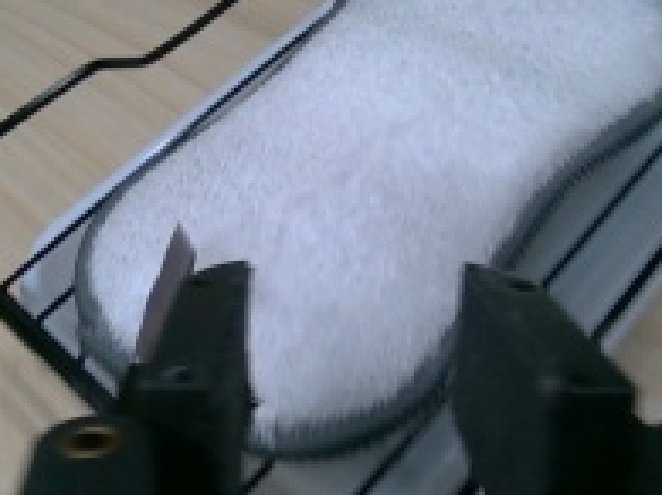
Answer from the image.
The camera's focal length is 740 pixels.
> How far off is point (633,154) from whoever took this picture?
Looks like 215 mm.
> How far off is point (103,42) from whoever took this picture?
Looks like 296 mm.
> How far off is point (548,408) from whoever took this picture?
Looks like 72 mm.
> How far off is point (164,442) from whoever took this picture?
Looks like 71 mm.
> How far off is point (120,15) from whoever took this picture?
Looks like 306 mm.
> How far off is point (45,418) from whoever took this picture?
Looks like 196 mm.
